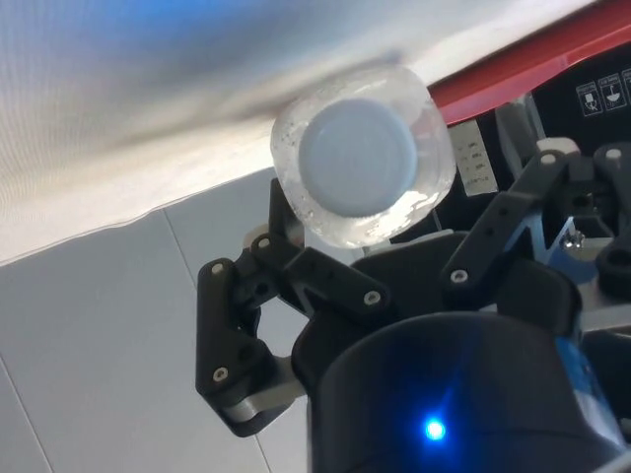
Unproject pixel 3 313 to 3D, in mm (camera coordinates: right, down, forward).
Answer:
(-549, 116, 1057)

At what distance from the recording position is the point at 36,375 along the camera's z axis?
108.0cm

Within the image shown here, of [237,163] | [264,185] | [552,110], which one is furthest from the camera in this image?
[552,110]

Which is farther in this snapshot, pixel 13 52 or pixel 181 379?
pixel 181 379

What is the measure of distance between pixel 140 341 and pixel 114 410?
135 millimetres

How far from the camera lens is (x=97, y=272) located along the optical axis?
1.127 metres

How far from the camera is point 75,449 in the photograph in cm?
110.9

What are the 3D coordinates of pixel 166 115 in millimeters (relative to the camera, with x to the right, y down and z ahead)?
(-42, -37, 167)

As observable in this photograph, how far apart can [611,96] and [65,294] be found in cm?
174.6

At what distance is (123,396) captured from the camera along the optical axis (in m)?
1.148

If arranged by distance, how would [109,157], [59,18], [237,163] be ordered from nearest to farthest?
[59,18]
[109,157]
[237,163]

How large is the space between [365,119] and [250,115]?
8.8 centimetres

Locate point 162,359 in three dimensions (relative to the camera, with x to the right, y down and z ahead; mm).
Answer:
(-305, 219, 1180)

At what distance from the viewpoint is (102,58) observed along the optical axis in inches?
3.94

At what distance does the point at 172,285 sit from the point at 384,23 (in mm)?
1090

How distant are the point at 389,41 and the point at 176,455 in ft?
3.787

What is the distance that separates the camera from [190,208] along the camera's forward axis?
3.948 feet

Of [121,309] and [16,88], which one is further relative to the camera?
[121,309]

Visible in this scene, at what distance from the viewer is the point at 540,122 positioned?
2176 mm

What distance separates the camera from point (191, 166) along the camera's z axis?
0.347 metres

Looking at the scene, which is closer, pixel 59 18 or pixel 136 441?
pixel 59 18

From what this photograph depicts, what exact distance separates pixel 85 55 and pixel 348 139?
71mm

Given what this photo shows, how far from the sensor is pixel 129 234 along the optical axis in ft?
3.780
